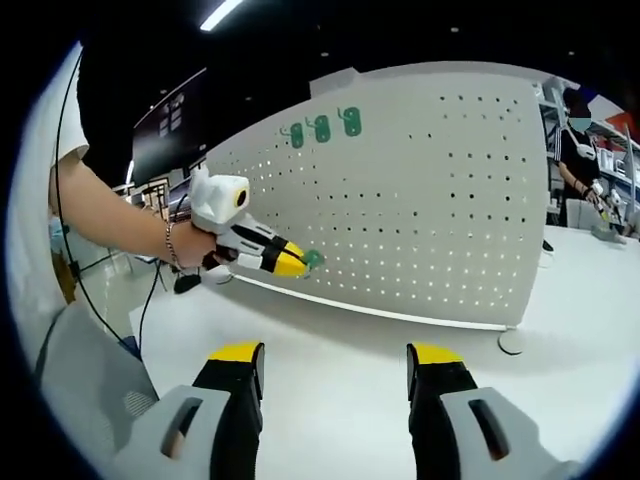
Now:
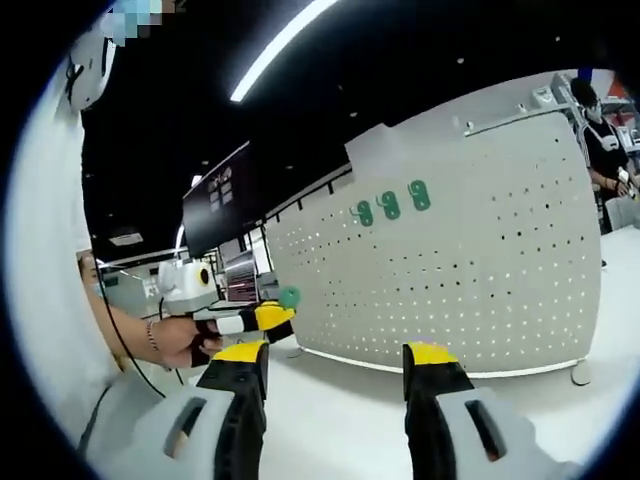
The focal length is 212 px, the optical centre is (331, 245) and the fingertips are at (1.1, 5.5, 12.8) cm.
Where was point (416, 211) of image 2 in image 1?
[346, 136]
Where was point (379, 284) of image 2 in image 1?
[314, 220]
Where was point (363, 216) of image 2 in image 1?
[294, 137]
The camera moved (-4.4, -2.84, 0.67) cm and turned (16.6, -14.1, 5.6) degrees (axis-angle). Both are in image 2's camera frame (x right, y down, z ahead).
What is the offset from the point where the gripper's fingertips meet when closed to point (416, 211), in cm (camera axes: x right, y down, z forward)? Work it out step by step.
Same point in image 1: (346, 136)
Lens distortion: too large to triangulate
Depth by eye ≈ 29.3 cm
Right of the camera ≈ 12.5 cm
Down from the camera ≈ -5.1 cm
Offset = (right, down, depth) - fingertips = (12.5, -5.1, 29.3) - (1.1, 5.5, 12.8) = (11.4, -10.6, 16.5) cm
Would the fingertips close on that exact spot? no
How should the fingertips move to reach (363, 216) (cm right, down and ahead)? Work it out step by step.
Same point in image 1: (294, 137)
Lens distortion: too large to triangulate
Depth by eye ≈ 36.0 cm
Right of the camera ≈ 5.5 cm
Down from the camera ≈ -5.1 cm
Offset = (right, down, depth) - fingertips = (5.5, -5.1, 36.0) - (1.1, 5.5, 12.8) = (4.4, -10.6, 23.2) cm
Would the fingertips close on that exact spot? no
